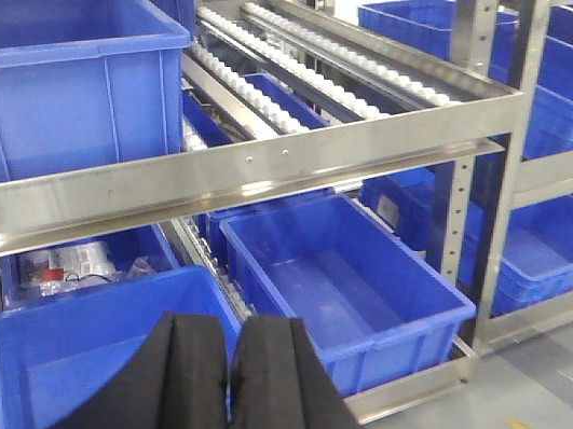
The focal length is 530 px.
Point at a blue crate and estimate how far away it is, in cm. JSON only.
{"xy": [315, 261], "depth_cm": 136.3}
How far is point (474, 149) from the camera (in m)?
0.928
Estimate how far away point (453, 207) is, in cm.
94.7
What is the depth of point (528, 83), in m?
0.906
